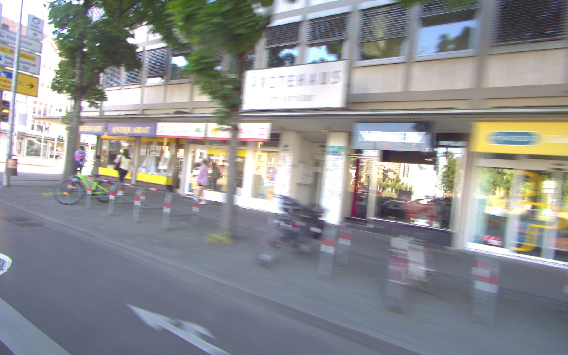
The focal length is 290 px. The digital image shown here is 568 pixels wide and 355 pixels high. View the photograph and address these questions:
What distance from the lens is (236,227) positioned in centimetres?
753

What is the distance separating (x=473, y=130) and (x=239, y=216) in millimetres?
6861

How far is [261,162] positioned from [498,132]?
7.74 metres

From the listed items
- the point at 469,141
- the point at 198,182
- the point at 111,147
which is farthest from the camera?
the point at 111,147

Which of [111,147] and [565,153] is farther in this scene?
[111,147]

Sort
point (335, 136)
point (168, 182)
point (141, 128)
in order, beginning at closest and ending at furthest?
point (335, 136) → point (141, 128) → point (168, 182)

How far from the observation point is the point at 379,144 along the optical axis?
7471mm

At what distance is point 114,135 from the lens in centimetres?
1304

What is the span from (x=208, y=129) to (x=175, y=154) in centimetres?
457

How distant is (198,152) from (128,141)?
457cm

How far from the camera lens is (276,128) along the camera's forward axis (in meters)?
10.5

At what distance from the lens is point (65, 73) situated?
37.0ft

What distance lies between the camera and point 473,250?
25.0ft

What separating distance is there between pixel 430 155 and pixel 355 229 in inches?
152

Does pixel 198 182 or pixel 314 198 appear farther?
pixel 314 198

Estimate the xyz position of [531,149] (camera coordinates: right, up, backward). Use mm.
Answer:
(4954, 691, -5882)

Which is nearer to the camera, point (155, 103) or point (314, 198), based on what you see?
point (314, 198)

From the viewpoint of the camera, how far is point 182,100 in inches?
524

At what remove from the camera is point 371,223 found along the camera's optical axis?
8973mm

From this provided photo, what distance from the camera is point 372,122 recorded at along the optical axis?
748 cm

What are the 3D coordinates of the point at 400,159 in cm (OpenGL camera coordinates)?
(382, 84, -967)

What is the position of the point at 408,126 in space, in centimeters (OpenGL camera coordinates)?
(296, 136, -704)

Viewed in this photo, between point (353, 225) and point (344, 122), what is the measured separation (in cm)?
316
